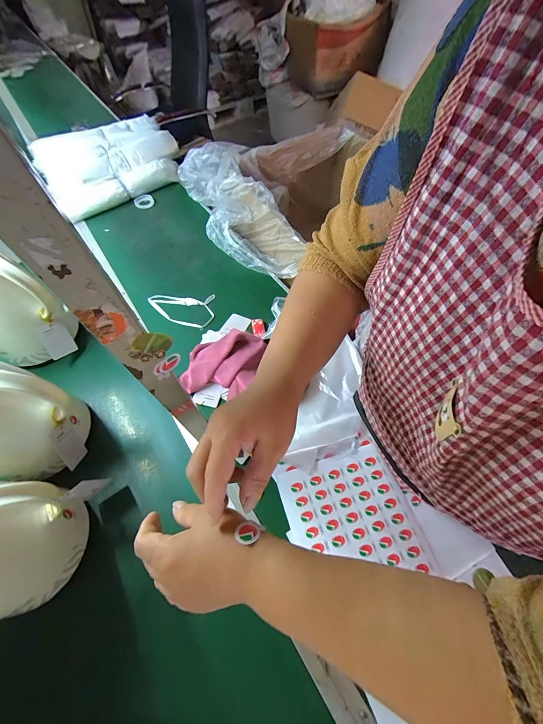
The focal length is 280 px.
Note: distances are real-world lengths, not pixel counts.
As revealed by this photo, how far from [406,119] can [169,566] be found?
1.303 feet

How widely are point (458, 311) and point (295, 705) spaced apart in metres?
0.607

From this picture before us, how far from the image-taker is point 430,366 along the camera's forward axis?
24.2cm

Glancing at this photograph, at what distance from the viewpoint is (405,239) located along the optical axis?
0.226 meters

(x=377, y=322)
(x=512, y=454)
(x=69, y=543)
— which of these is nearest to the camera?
(x=512, y=454)

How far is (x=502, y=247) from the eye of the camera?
0.579 ft

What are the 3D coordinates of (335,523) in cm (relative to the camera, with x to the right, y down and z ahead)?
(9.9, 24.8, 43.4)

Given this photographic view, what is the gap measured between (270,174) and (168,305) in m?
0.597

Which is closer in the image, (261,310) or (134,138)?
(261,310)

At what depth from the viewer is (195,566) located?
0.224m

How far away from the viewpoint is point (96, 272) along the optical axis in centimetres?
17.6

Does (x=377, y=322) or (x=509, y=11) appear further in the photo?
(x=377, y=322)

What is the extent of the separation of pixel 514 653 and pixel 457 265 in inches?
9.70

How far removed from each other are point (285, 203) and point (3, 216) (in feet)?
3.376

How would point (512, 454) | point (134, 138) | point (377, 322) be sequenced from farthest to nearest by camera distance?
point (134, 138)
point (377, 322)
point (512, 454)

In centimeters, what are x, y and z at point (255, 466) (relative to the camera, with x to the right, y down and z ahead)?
(-1.4, 8.8, 23.7)

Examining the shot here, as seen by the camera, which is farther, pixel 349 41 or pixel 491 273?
pixel 349 41

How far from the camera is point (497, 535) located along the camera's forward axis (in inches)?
9.97

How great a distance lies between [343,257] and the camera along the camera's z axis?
312mm

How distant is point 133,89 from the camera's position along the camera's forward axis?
6.413 feet

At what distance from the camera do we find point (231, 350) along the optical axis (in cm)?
55.6

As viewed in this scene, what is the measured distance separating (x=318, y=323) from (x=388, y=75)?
2.507 m

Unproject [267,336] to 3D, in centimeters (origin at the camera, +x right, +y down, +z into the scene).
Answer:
(-0.7, -5.5, 59.9)
